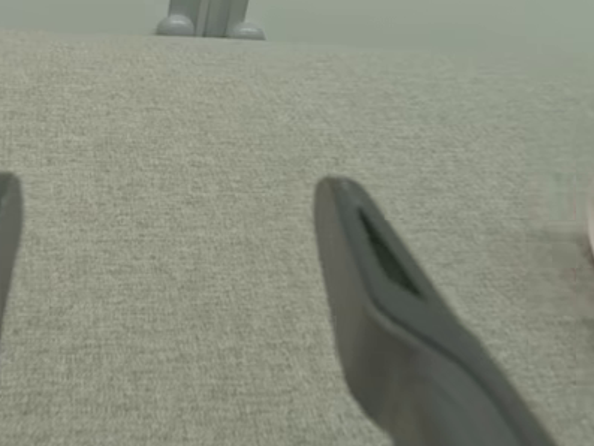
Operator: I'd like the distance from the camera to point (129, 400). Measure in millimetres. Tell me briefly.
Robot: Point (129, 400) appears at a camera distance of 198 millimetres.
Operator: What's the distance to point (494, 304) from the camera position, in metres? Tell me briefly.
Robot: Looking through the camera, point (494, 304) is about 0.263 metres away.
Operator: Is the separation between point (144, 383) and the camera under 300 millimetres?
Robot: Yep
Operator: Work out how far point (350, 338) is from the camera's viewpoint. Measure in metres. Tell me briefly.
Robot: Along the camera's viewing axis, point (350, 338) is 0.091 metres out.
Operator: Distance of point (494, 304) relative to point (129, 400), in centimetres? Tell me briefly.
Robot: A string stretched from point (129, 400) to point (494, 304) would measure 12.9 centimetres.
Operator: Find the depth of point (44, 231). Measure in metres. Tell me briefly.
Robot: The camera sees point (44, 231) at a depth of 0.237 metres.
